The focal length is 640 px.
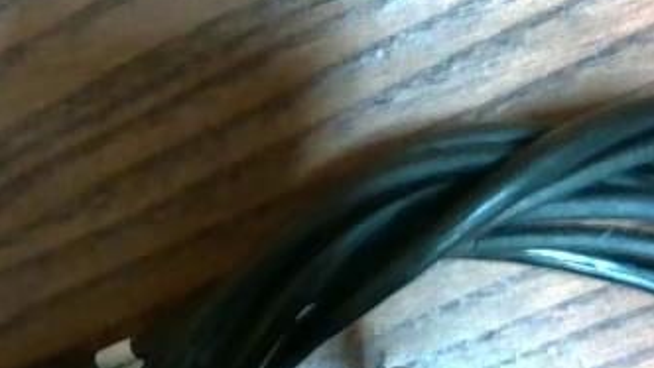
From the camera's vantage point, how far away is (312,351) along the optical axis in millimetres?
96

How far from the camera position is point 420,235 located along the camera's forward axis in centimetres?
9.1

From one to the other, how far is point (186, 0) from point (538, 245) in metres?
0.061

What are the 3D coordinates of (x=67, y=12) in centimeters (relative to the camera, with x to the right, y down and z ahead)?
(-3.7, -2.5, 8.7)

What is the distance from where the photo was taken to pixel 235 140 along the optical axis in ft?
0.312

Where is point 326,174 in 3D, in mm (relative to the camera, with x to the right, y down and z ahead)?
(0, -2, 98)

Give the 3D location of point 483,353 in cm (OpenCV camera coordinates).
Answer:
(2.5, 2.8, 10.9)

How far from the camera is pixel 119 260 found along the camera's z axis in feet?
0.319

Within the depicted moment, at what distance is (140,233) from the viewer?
9.7 cm

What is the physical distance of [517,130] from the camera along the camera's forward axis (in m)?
0.098

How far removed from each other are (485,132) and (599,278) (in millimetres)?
27

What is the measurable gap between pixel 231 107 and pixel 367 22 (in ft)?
0.076

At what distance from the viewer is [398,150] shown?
3.84 inches

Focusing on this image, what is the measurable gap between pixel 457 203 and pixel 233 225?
3.3cm

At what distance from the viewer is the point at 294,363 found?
9.5 cm

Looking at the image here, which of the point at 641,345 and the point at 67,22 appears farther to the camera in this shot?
the point at 641,345

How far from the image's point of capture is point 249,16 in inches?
3.58

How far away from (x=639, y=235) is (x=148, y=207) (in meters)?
0.071

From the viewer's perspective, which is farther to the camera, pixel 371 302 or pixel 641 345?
pixel 641 345

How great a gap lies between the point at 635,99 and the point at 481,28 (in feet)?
0.087
